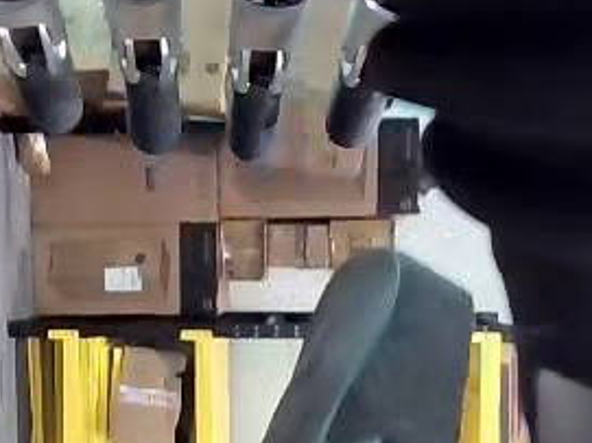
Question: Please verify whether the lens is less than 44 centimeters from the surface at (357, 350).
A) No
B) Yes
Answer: B)

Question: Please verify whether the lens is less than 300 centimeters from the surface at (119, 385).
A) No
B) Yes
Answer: B)

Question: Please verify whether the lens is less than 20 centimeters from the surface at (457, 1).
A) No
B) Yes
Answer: B)

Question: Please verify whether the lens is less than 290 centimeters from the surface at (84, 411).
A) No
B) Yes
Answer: B)

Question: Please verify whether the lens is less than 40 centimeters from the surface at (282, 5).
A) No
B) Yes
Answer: B)

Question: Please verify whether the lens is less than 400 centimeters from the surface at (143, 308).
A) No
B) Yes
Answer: B)

